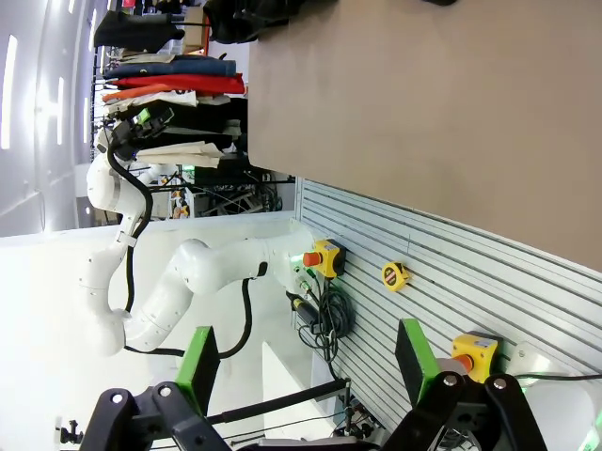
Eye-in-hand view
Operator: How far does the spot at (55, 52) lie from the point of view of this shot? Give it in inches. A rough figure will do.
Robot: That's 139 inches.
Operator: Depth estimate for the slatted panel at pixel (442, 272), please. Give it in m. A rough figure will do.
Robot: The camera is 0.60 meters from the slatted panel at pixel (442, 272).
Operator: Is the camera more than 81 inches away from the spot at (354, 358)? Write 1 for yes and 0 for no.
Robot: 0
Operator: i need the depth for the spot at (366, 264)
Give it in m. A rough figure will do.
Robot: Estimated at 0.82 meters.
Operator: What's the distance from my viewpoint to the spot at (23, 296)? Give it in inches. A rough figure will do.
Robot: Somewhere near 54 inches.
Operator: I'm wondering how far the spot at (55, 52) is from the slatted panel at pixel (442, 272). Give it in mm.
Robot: ~5530 millimeters
